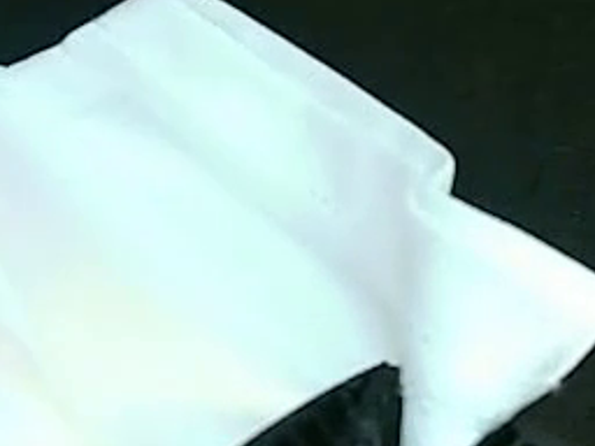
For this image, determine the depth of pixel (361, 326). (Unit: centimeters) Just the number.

15.6

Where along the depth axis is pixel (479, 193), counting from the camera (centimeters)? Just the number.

21.8

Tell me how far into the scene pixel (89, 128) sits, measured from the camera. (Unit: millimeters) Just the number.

167

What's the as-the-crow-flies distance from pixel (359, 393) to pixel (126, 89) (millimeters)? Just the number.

63

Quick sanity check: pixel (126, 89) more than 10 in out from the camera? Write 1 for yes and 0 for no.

0

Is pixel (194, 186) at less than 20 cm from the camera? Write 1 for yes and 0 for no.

1

